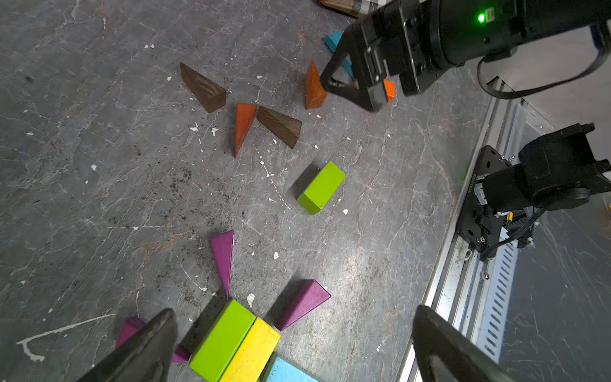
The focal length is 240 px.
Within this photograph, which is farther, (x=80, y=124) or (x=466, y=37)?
(x=80, y=124)

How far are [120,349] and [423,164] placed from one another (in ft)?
1.421

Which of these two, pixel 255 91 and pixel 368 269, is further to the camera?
pixel 255 91

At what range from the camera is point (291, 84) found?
36.8 cm

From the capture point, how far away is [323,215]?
1.042 feet

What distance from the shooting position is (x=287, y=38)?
15.54 inches

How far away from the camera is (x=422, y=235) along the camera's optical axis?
1.191 ft

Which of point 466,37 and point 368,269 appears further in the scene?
point 368,269

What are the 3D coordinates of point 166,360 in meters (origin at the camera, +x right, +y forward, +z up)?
(-0.052, 0.086, -0.059)

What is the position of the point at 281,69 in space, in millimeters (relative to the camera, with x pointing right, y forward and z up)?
(-39, 370, 178)

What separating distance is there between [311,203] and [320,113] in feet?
0.489

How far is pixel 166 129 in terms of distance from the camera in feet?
0.928

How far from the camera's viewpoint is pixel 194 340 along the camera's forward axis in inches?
9.07

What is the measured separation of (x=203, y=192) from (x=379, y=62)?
22.1cm

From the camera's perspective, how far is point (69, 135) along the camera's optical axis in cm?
24.6

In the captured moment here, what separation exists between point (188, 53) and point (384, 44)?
271mm

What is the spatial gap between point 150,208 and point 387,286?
30.1 centimetres

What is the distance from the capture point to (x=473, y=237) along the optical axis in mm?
383

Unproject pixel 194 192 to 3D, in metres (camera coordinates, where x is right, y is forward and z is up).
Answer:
(-0.130, 0.271, -0.002)

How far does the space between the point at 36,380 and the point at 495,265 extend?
560 mm

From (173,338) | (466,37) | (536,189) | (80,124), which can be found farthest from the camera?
(536,189)

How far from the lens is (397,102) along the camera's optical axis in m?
0.436

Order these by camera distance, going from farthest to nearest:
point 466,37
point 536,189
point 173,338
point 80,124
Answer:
point 536,189 → point 80,124 → point 466,37 → point 173,338
